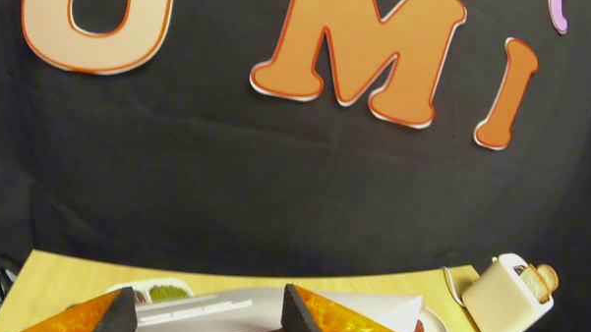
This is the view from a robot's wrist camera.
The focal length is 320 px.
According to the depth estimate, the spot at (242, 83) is 18 in from the camera.
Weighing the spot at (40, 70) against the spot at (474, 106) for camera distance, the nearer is the spot at (40, 70).
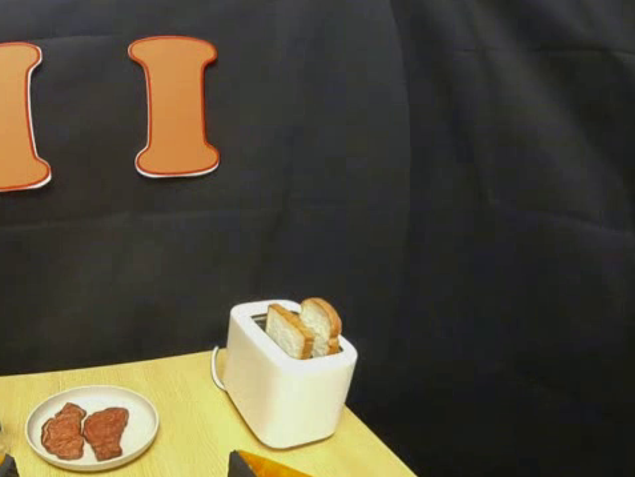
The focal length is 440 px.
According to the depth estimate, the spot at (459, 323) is 35 in from the camera.
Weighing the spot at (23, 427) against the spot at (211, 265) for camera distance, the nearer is the spot at (23, 427).
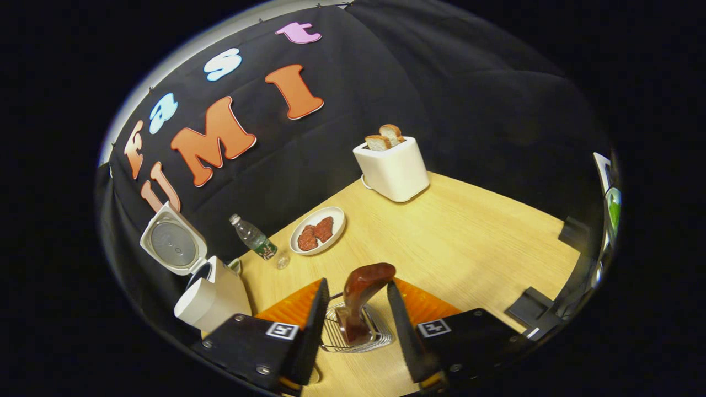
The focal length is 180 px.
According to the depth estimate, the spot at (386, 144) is 15 in from the camera.
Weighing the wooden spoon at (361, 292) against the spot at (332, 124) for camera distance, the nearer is the wooden spoon at (361, 292).
